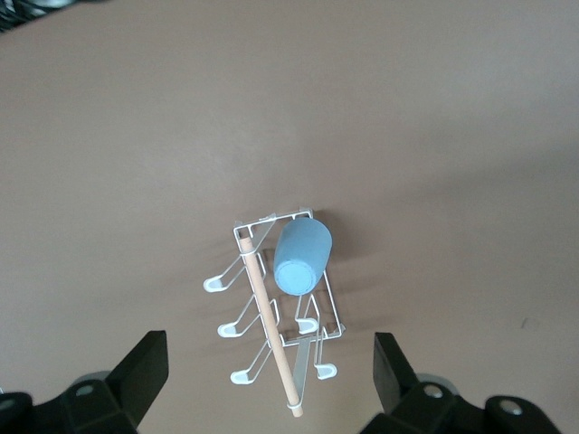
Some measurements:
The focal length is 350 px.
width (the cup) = 6.9 cm.
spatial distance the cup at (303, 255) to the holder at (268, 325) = 9.6 cm.
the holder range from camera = 43.3 cm.
